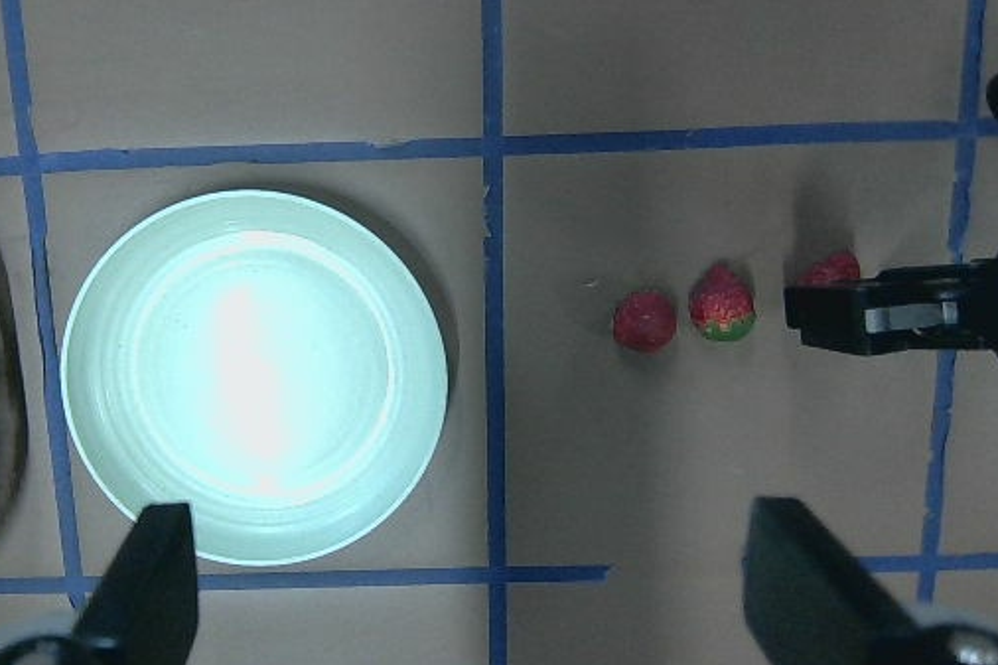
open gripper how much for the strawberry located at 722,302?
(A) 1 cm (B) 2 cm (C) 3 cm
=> (C) 3 cm
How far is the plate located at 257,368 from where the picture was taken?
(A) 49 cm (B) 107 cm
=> (A) 49 cm
